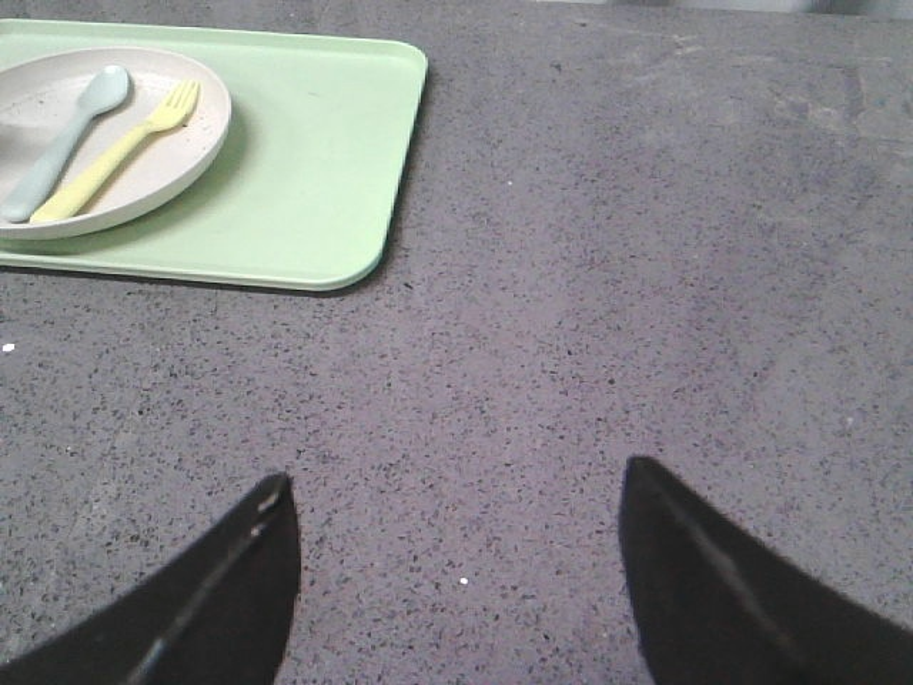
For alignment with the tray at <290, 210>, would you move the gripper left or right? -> left
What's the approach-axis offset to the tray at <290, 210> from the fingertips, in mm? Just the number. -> 337
